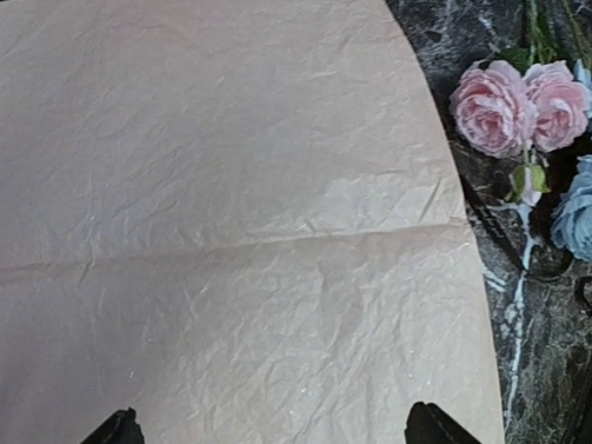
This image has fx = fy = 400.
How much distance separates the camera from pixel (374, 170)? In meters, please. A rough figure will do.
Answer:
0.28 m.
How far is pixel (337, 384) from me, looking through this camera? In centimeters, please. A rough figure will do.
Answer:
24 cm.
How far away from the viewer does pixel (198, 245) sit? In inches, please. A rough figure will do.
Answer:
10 in.
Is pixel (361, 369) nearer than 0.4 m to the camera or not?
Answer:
Yes.
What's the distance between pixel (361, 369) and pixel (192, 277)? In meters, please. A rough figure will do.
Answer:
0.12 m.
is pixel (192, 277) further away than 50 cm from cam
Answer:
No.
